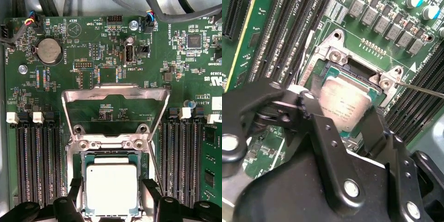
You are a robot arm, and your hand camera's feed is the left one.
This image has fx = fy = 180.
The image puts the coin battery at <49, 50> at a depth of 0.147 m.
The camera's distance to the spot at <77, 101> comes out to 0.156 m.
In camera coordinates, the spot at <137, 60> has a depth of 0.157 m.
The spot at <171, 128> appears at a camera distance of 0.157 m.
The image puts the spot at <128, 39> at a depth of 0.145 m.
